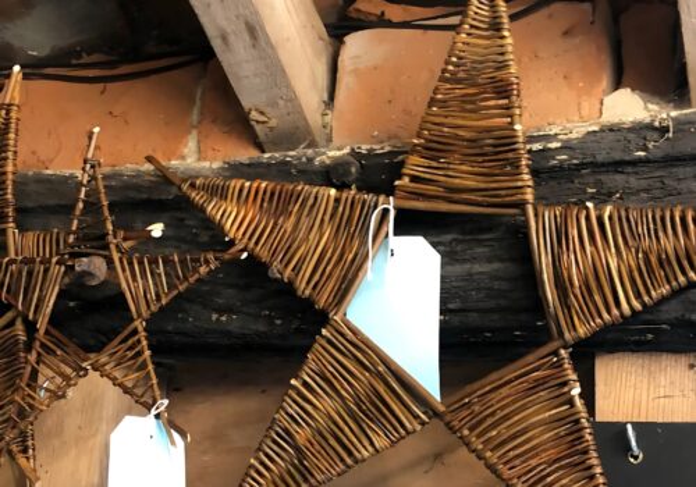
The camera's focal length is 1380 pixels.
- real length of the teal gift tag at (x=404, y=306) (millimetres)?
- 135 mm
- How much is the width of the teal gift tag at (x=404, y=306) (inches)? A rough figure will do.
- 3 in
